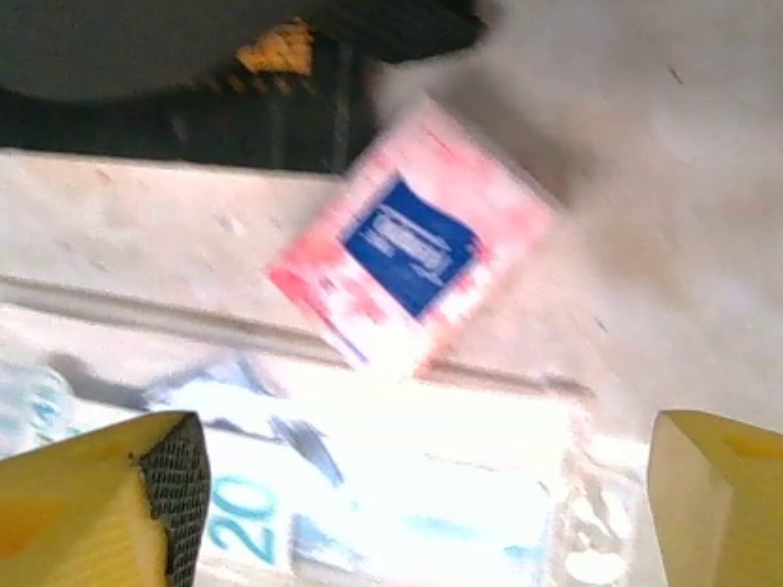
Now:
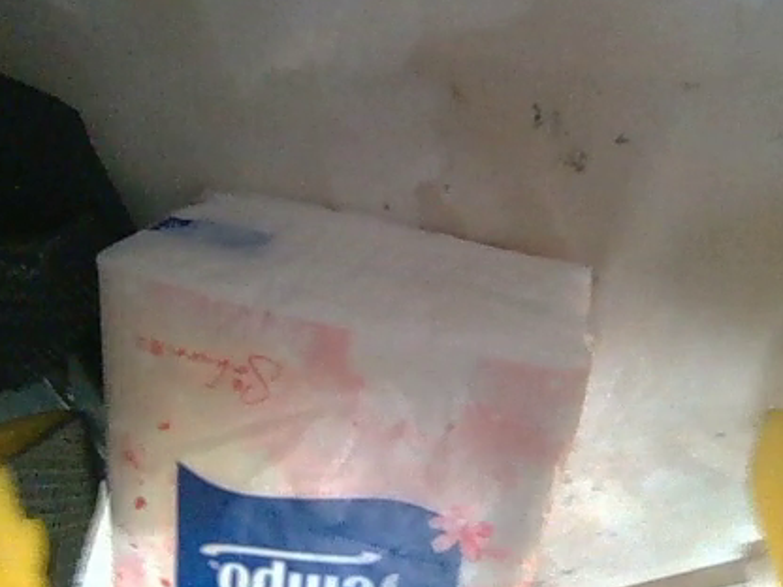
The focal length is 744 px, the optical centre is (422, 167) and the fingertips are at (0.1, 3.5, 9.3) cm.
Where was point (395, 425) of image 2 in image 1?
[488, 200]
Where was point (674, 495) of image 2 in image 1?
[537, 338]
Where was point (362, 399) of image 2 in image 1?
[485, 186]
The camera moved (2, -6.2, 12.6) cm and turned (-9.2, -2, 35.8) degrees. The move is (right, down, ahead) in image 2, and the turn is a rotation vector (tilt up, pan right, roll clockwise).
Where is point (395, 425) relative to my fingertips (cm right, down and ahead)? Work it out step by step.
Match in image 1: (488, 200)
Lens distortion: small
Corrected for the turn = (488, 200) rotated by (9.2, 2, -35.8) degrees = (484, 34)
Disparity in y = 34 - 425 = -391 px
Pixels from centre = 34 - 167 = -133 px
Depth = (focal length · move down - pixels from centre · move ahead) / disparity = (744 · (-6.2) - (-133) · 12.6) / (-391) = (-4612.8 - (-1675.8)) / (-391) = -2937 / (-391) = 7.5 cm
Right of the camera = (x - centre x) · depth / focal length = (395 - 422) · 7.5 / 744 = -0.3 cm
Down from the camera = (y - centre y) · depth / focal length = (425 - 167) · 7.5 / 744 = 2.6 cm
From the fingertips = (right, down, depth) - fingertips = (-0.3, 2.6, 7.5) - (0.1, 3.5, 9.3) = (-0.4, -0.9, -1.8) cm
Is that point where the fingertips would close? maybe
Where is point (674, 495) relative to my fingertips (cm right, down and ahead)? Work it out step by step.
Match in image 1: (537, 338)
Lens distortion: small
Corrected for the turn = (537, 338) rotated by (9.2, 2, -35.8) degrees = (602, 118)
Disparity in y = 118 - 495 = -377 px
Pixels from centre = 118 - 167 = -49 px
Depth = (focal length · move down - pixels from centre · move ahead) / disparity = (744 · (-6.2) - (-49) · 12.6) / (-377) = (-4612.8 - (-617.4)) / (-377) = -3995.4 / (-377) = 10.6 cm
Right of the camera = (x - centre x) · depth / focal length = (674 - 422) · 10.6 / 744 = 3.6 cm
Down from the camera = (y - centre y) · depth / focal length = (495 - 167) · 10.6 / 744 = 4.7 cm
From the fingertips = (right, down, depth) - fingertips = (3.6, 4.7, 10.6) - (0.1, 3.5, 9.3) = (3.5, 1.2, 1.3) cm
Is that point where the fingertips would close? maybe
